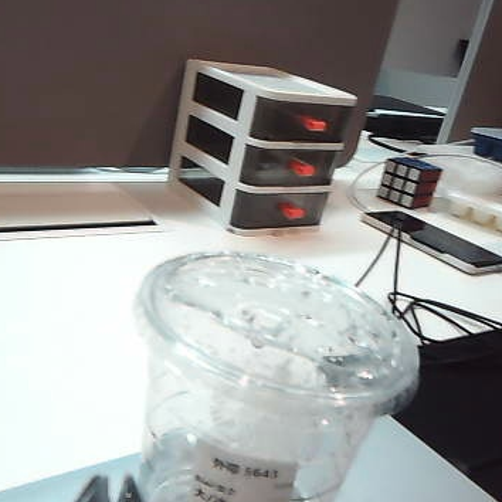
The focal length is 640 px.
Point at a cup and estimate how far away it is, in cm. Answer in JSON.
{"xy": [275, 362], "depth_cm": 18.8}
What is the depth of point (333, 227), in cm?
78.2
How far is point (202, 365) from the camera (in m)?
0.19
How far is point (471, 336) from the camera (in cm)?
55.3
